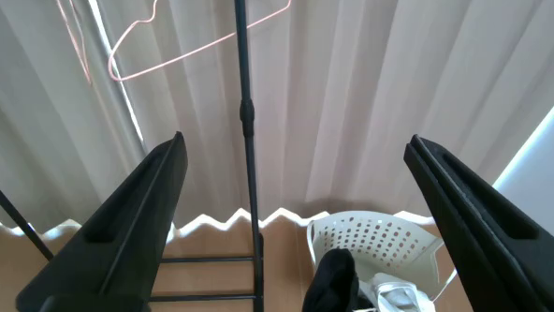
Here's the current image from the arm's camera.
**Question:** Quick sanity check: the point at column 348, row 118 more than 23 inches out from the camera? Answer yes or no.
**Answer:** Yes.

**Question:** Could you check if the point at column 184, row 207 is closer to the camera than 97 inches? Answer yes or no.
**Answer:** Yes.

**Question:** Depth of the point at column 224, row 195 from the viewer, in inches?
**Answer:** 51.2 inches.

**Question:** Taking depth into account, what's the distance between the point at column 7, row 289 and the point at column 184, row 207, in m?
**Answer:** 0.773 metres.

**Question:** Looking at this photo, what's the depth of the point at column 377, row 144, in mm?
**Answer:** 1128 millimetres.

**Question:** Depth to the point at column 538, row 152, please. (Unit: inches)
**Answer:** 44.2 inches.

